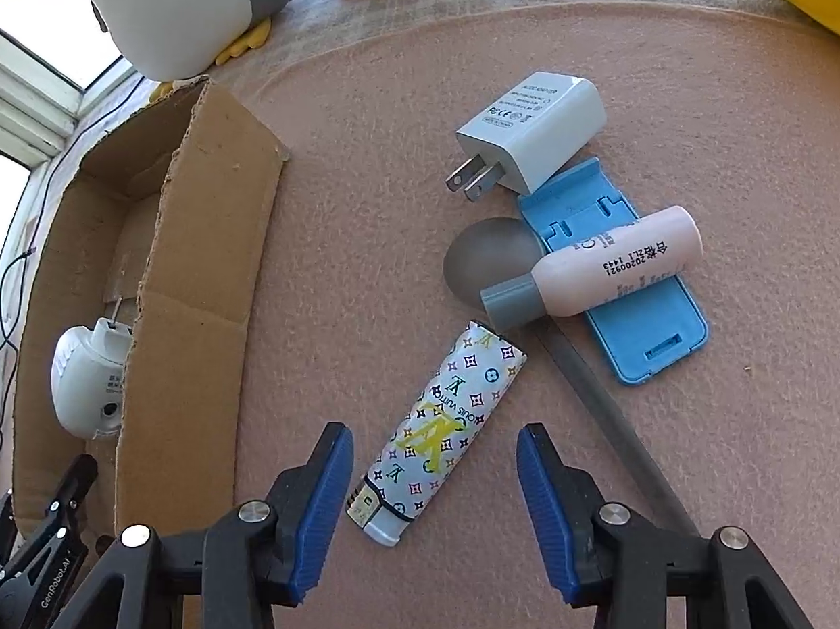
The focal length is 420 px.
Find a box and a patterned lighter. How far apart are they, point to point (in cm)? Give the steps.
Box: at (162, 216), depth: about 12.2 cm
Patterned lighter: at (482, 366), depth: about 13.1 cm
Gap in the image plane: about 12.2 cm
Depth gap = 13.1 - 12.2 = 0.9 cm
Total distance = sqrt(gap in the image plane^2 + depth gap^2) = sqrt(12.2^2 + 0.9^2) = 12.2 cm
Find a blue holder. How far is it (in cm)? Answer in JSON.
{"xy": [654, 326], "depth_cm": 12.2}
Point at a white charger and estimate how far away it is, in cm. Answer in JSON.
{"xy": [534, 128], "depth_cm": 12.4}
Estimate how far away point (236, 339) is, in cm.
16.4
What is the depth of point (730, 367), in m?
0.114
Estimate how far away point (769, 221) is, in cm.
11.8
